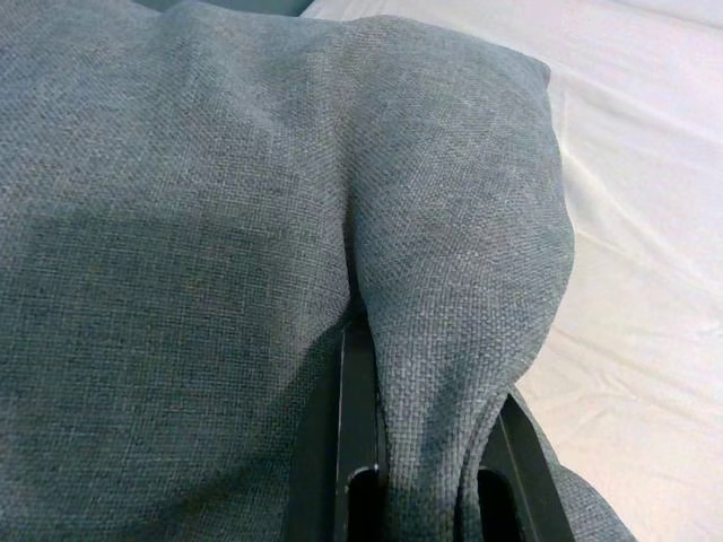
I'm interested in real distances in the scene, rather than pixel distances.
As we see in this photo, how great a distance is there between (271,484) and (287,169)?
0.218 feet

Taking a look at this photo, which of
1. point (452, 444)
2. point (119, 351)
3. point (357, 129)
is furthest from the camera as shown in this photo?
point (357, 129)

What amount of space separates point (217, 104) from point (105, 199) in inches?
1.35

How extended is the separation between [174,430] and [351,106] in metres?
0.09

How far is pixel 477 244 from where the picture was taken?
89mm

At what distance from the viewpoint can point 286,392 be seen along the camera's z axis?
9.1cm

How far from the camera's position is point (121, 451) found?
83 mm

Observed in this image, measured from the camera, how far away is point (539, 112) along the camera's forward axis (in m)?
0.13

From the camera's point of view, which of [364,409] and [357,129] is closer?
[364,409]

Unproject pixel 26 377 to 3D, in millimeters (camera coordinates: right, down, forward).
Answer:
(-63, 21, 84)

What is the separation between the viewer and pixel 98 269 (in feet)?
0.29

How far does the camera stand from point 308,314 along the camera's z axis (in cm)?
9.6

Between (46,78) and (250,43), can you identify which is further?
(250,43)

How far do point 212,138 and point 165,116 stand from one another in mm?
13

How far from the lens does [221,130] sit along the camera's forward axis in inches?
4.12

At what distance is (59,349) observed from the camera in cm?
8.5

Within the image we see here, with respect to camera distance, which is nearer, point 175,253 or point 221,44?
point 175,253

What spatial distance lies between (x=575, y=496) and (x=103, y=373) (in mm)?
86

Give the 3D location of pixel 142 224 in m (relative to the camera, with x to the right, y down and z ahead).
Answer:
(-0.045, -0.008, 0.093)

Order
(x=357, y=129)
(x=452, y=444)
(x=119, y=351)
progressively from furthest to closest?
(x=357, y=129)
(x=119, y=351)
(x=452, y=444)

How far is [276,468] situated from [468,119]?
0.296ft

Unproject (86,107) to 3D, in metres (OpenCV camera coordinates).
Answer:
(-0.062, -0.035, 0.102)

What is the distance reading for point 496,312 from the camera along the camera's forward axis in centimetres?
7.8
